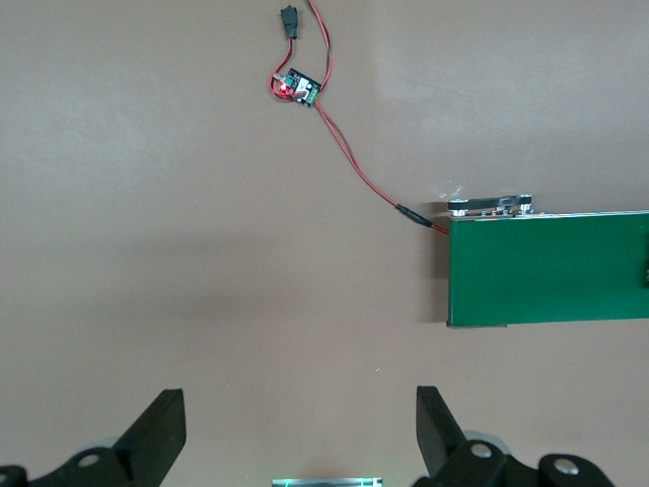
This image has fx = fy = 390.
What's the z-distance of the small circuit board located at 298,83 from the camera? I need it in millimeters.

That's 541 millimeters.

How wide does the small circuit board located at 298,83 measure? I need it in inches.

Maybe 1.4 inches.

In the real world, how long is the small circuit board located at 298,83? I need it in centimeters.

Best guess, 4.9 centimeters.

